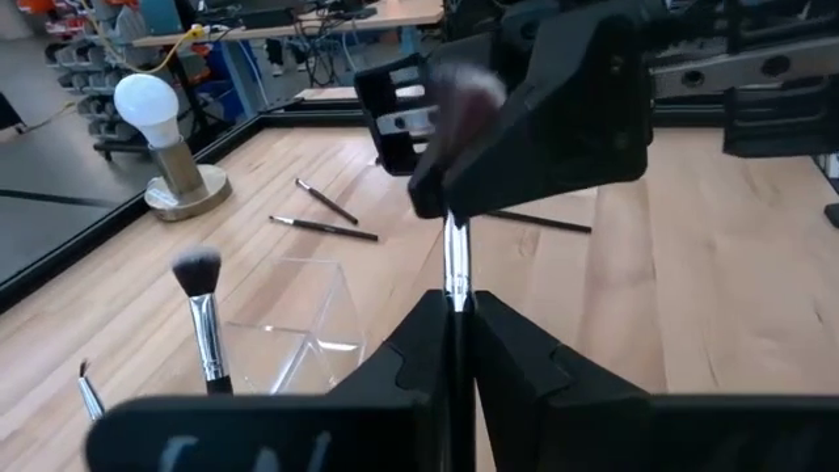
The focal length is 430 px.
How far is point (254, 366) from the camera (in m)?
0.309
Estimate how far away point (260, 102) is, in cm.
287.9
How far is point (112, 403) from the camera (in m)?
0.301
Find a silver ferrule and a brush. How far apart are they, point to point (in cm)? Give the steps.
Silver ferrule: pixel (202, 303), depth: about 22.8 cm
Brush: pixel (197, 266), depth: about 22.7 cm
Difference across the image: about 2.0 cm
Depth difference = 22.8 - 22.7 = 0.1 cm
Distance = sqrt(difference across the image^2 + depth difference^2) = sqrt(2.0^2 + 0.1^2) = 2.0 cm
